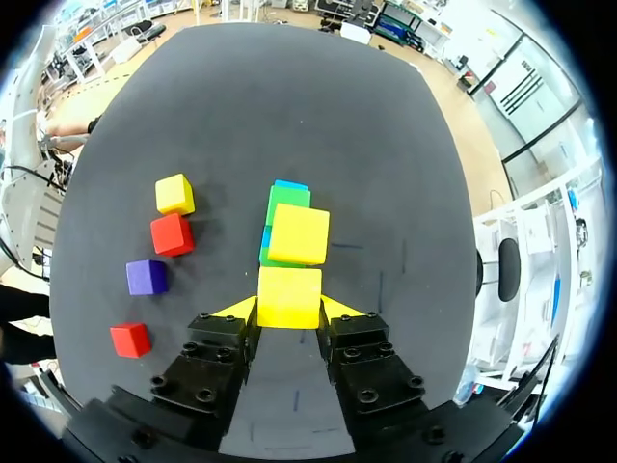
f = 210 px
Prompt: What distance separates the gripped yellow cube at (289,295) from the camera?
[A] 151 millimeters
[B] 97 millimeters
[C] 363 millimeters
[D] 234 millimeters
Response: B

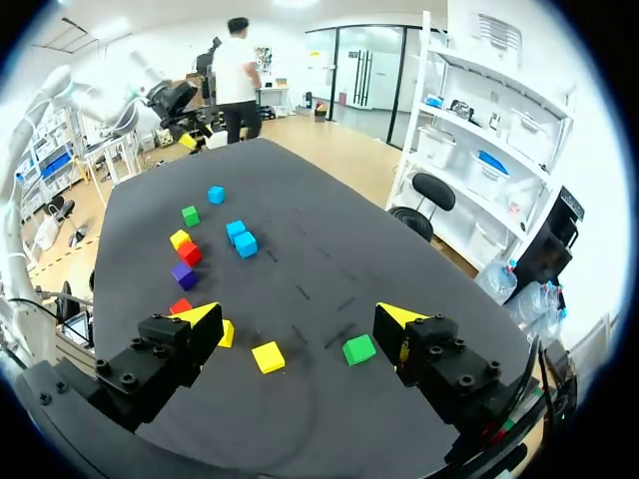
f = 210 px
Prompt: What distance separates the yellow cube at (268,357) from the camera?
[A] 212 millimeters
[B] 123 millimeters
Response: A

